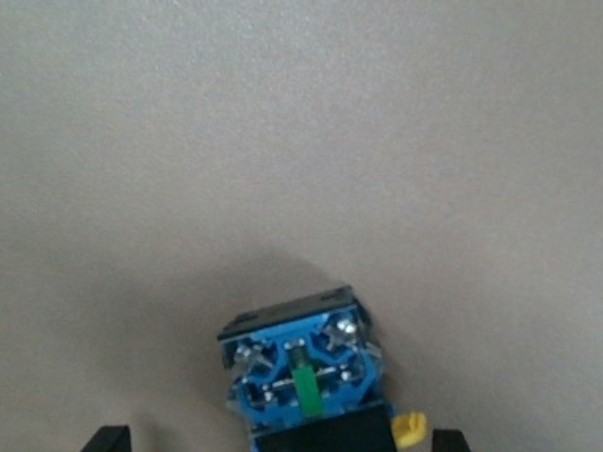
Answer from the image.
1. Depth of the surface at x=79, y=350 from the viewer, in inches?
The camera is 6.7 in from the surface at x=79, y=350.
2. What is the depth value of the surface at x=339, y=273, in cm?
Roughly 16.5 cm.
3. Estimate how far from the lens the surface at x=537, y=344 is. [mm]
The camera is 165 mm from the surface at x=537, y=344.
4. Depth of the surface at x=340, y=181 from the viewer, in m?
About 0.163 m.
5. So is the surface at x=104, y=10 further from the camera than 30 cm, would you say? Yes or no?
No
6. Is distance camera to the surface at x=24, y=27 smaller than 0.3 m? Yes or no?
Yes
